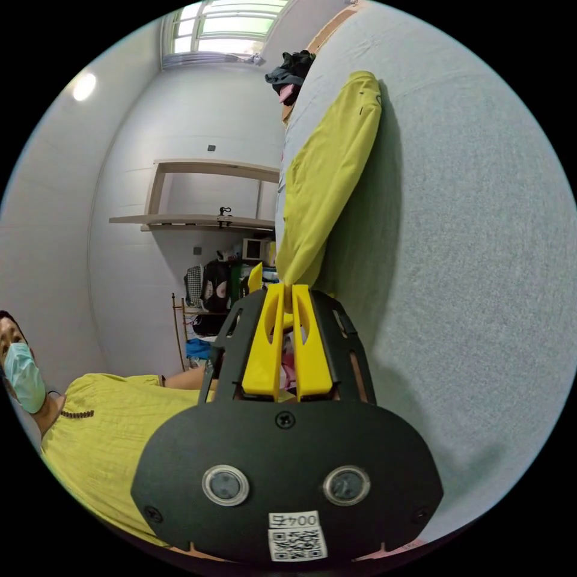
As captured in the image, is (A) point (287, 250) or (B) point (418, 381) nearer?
(B) point (418, 381)

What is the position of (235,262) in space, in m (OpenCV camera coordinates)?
(-0.780, -0.457, 2.497)

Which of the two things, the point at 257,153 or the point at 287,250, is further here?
the point at 257,153

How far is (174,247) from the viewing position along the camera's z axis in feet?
8.40

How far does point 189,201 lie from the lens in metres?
2.52

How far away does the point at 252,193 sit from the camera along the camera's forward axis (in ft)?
9.35

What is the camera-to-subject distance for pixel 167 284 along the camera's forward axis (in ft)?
8.88

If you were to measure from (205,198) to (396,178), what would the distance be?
3.30m

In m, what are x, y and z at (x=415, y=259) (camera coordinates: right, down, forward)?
(0.181, -0.046, 0.192)

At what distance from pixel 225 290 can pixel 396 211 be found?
8.133 ft

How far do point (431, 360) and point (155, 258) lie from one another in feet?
11.77

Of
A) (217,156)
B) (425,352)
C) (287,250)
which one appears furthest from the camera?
(217,156)

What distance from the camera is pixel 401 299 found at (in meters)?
0.22

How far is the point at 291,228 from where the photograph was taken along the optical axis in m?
0.52

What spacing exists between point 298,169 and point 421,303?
55.2cm

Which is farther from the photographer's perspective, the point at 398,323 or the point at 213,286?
the point at 213,286

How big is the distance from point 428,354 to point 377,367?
9.9cm

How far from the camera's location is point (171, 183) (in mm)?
2331

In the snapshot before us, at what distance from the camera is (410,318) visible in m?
0.20

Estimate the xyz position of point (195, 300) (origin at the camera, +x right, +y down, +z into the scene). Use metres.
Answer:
(-1.450, 0.120, 2.453)

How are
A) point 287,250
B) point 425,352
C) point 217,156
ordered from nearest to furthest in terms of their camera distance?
point 425,352 < point 287,250 < point 217,156

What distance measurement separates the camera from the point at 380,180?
0.757 feet

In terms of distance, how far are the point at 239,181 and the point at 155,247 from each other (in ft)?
6.53
